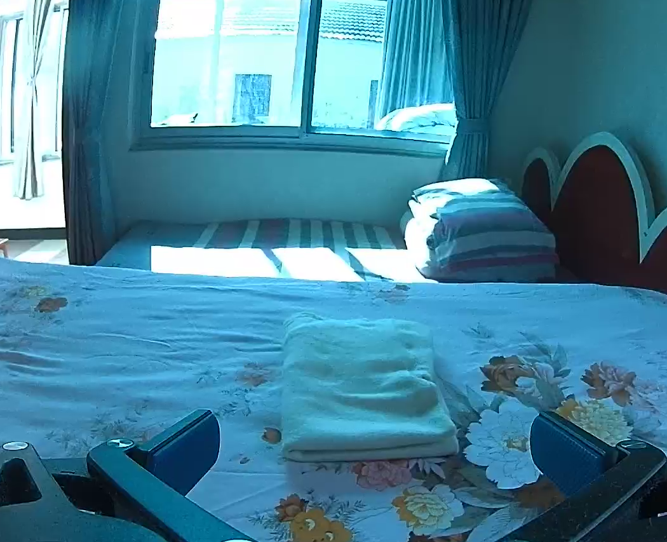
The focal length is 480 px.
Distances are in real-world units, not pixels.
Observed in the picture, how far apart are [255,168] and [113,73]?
884 mm

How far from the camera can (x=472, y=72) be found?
205.5 centimetres

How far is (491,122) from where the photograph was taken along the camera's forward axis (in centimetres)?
218.0

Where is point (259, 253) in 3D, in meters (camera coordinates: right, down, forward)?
(-0.296, -0.072, 1.894)

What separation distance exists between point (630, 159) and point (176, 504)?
1.726 meters

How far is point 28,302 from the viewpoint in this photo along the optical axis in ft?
2.351

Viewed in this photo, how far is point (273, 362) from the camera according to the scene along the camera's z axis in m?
0.620

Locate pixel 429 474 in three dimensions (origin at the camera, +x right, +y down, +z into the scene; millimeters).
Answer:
(95, 205, 442)

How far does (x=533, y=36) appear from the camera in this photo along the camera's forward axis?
2013 millimetres

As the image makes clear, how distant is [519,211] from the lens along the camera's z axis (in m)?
1.699

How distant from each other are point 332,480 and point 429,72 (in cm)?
232.5

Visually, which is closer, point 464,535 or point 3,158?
point 464,535

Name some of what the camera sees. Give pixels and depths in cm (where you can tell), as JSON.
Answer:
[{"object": "striped sheet", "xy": [276, 243], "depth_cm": 203.3}, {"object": "window", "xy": [301, 14]}, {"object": "pale cream cloth", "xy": [361, 386], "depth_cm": 54.3}, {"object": "red petal-shaped headboard", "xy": [625, 218], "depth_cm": 141.8}, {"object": "floral bedsheet", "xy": [60, 358], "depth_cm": 58.1}]

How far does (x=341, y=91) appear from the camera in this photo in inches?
91.50

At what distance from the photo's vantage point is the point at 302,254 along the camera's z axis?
1897 mm

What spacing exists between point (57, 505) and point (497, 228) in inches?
67.58

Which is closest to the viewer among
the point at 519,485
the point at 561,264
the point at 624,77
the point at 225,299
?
the point at 519,485
